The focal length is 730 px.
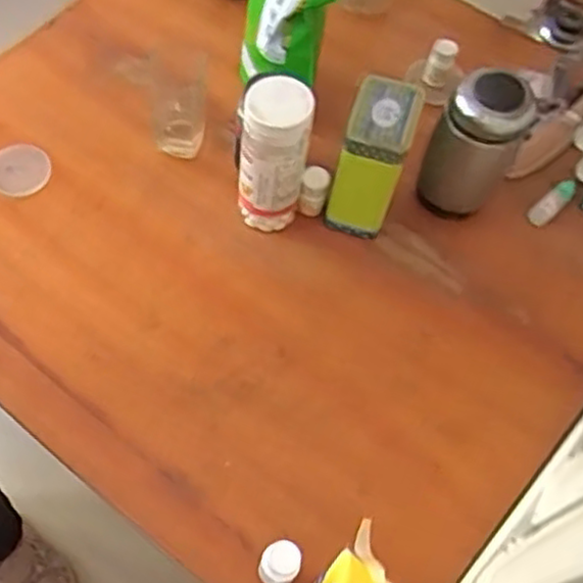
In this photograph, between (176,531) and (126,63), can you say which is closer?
(176,531)

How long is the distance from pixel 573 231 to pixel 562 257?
41 millimetres

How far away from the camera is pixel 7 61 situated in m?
0.938

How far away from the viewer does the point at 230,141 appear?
88.9 cm

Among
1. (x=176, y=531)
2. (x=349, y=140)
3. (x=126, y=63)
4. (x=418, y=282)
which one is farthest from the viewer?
(x=126, y=63)

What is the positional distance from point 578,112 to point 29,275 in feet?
2.234

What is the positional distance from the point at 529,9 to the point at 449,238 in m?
0.756

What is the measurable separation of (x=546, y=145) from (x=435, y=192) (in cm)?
20.9

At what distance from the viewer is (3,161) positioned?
0.844m

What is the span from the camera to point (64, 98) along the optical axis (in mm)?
918

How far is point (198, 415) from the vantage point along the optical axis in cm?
70.8

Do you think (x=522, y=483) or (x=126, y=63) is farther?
(x=126, y=63)

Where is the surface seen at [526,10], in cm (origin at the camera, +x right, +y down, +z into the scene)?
(40.4, -48.5, 142.5)

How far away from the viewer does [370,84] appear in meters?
0.772

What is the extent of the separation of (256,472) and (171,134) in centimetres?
41.5

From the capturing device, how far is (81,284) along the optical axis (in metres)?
0.790

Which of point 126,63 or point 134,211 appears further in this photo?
point 126,63

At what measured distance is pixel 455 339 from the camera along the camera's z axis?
0.769 m

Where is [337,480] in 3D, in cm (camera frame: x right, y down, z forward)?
(4.4, 18.2, 69.3)

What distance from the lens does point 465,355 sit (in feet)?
2.499

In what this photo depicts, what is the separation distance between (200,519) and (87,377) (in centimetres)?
18.6

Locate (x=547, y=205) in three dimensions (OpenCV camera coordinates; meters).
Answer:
(0.274, -0.088, 0.854)

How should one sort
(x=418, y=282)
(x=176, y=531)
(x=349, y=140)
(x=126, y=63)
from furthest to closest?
1. (x=126, y=63)
2. (x=418, y=282)
3. (x=349, y=140)
4. (x=176, y=531)
